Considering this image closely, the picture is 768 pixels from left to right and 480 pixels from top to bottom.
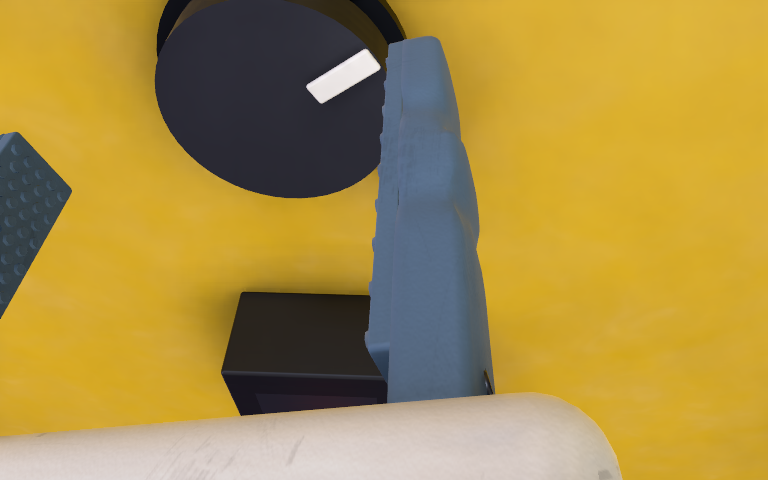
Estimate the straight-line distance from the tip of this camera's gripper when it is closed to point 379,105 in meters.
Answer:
0.06

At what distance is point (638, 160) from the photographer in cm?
23.4

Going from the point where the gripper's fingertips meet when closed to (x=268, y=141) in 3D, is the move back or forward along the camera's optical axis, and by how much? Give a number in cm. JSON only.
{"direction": "forward", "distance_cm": 7.2}

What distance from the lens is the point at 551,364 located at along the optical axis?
35.9cm

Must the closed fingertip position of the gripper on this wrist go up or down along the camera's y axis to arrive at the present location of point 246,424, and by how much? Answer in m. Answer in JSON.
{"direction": "down", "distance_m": 0.055}

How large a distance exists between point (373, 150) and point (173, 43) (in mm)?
72

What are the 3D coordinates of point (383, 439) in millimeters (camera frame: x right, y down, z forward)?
(0, 19, 55)

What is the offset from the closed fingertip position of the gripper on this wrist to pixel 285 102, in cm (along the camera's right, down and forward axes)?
(-3.6, -1.0, 5.9)

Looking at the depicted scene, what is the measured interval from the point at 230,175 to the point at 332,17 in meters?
0.08

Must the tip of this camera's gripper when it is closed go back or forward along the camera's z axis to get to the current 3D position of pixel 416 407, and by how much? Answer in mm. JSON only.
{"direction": "back", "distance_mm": 74}

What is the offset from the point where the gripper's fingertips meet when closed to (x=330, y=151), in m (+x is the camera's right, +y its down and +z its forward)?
(-0.022, 0.004, 0.074)

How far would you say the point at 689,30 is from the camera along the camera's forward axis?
19.1 cm

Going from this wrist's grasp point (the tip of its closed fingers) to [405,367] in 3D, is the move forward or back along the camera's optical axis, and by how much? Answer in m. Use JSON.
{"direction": "back", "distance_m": 0.062}

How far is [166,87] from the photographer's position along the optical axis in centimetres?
18.9

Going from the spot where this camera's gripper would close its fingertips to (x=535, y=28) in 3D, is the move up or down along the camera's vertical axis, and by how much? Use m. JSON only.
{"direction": "up", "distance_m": 0.035}

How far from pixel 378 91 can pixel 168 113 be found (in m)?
0.07

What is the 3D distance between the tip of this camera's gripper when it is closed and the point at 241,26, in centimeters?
6.6

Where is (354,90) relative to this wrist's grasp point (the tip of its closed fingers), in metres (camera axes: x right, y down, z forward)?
(-0.013, -0.013, 0.054)

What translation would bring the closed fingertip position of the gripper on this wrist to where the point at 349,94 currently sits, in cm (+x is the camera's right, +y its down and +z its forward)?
(-1.4, -1.2, 5.5)

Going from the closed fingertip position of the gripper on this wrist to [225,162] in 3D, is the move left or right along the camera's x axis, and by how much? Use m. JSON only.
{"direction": "left", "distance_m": 0.061}
